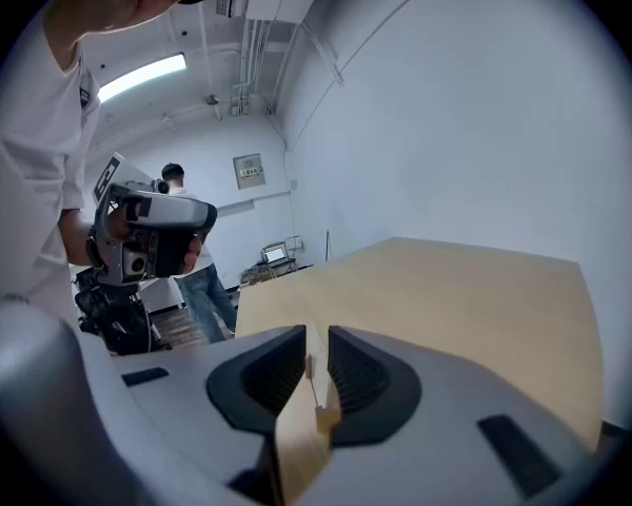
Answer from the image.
<question>distance point (236,239) and point (195,161)
I need it in metres. Roughly is fine. Just the number.</question>
<answer>1.5</answer>
<question>Point (236,239) — depth? I need it in metres. Roughly is fine. Just the number.</question>
<answer>2.5</answer>
<question>Find the difference in distance from the camera, point (225,191) versus point (311,270). I need it in metres. Roughly is fine. Just the number.</question>
<answer>1.5</answer>
<question>At what distance from the camera does point (195,161) appear? I need it in metres. Roughly is fine. Just the number.</question>
<answer>2.0</answer>
<question>Say how far point (224,197) is from point (311,270). I need it in metres. Roughly is fine. Just the number.</question>
<answer>2.3</answer>
